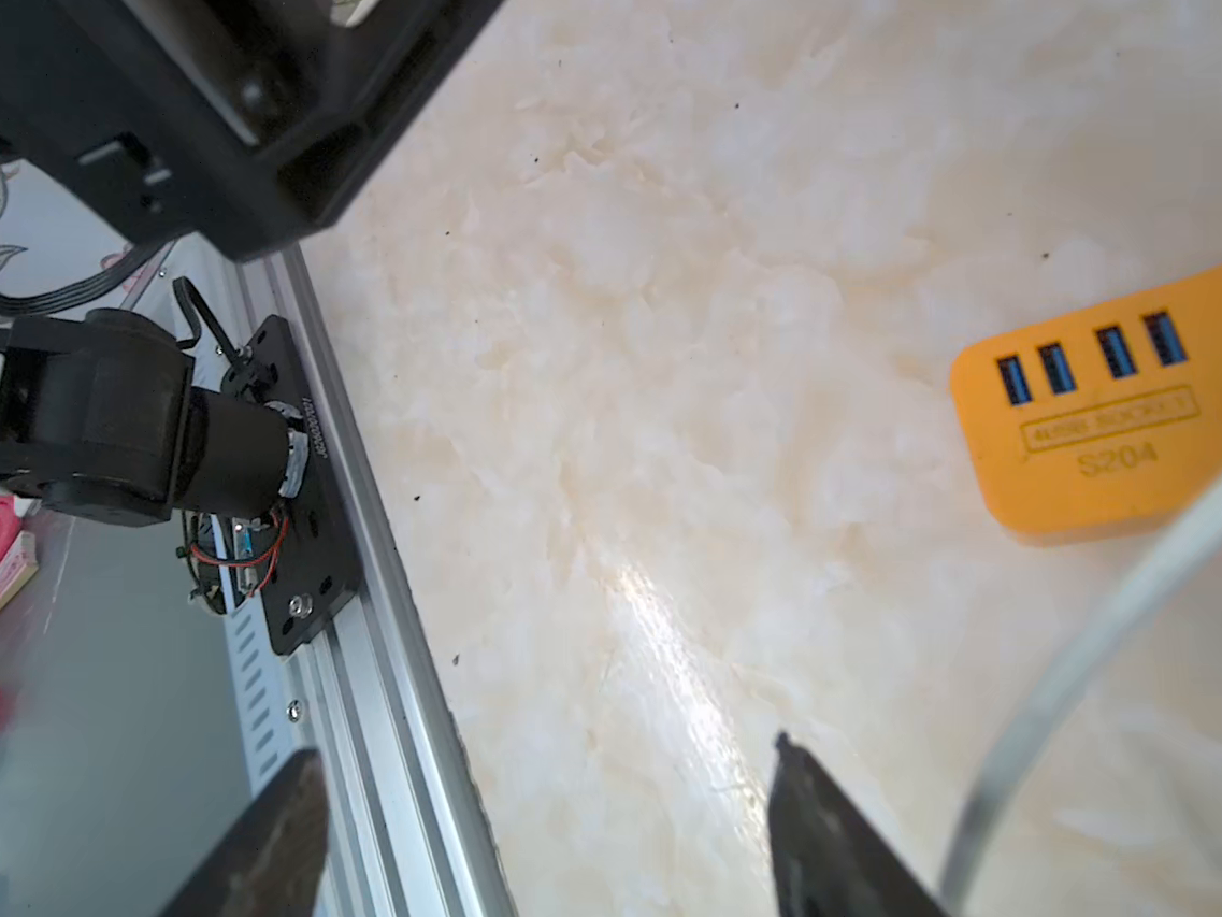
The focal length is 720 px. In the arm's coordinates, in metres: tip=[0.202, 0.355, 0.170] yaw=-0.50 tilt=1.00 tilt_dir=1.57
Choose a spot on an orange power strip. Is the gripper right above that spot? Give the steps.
Orange power strip: at (1110, 402)
Where the gripper would land: (868, 742)
Gap right in the image ≈ 0.074 m
Gap up in the image ≈ 0.073 m
Image right, in the arm's axes = (cos(yaw), sin(yaw)) = (cos(-0.50), sin(-0.50)) = (0.878, -0.479)
Image up, in the arm's axes = (-sin(yaw), cos(yaw)) = (0.479, 0.878)
Move = gap right × image right + gap up × image up = 0.074 × (0.878, -0.479) + 0.073 × (0.479, 0.878) = (0.100, 0.029) m
New position = tip + move = (0.202, 0.355) + (0.100, 0.029) = (0.302, 0.384) m
Distance to move = √(0.100² + 0.029²) = 0.104 m
Lined up (within 0.02 m)? 0.104 ≥ 0.02, so no
